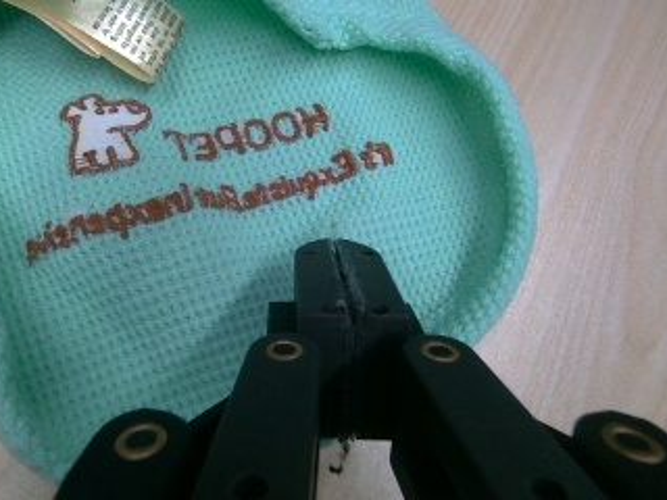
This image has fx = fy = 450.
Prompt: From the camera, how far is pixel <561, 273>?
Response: I'd estimate 13.0 centimeters.

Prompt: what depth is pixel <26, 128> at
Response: Somewhere near 10.9 centimeters.

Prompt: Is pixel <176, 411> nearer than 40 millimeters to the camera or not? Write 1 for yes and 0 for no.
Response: 0

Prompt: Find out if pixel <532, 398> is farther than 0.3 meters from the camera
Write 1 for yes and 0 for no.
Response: 0

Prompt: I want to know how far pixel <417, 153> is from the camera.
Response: The depth is 13.0 centimeters.

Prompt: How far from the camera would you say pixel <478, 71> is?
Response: It's roughly 12.7 centimeters from the lens.

